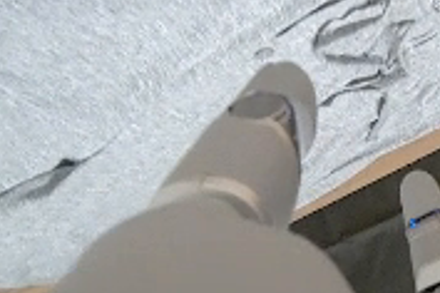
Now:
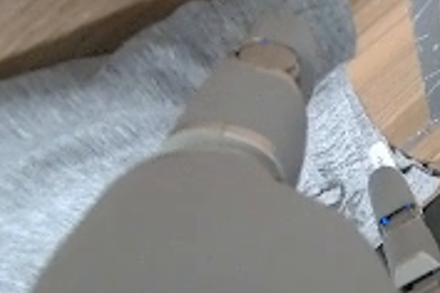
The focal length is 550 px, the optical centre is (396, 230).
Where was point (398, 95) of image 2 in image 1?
out of view
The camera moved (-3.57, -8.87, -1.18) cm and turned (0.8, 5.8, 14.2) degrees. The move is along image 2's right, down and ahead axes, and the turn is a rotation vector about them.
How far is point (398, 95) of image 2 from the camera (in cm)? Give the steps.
Match in image 1: out of view, so can't triangulate
Depth by eye ≈ 34.5 cm
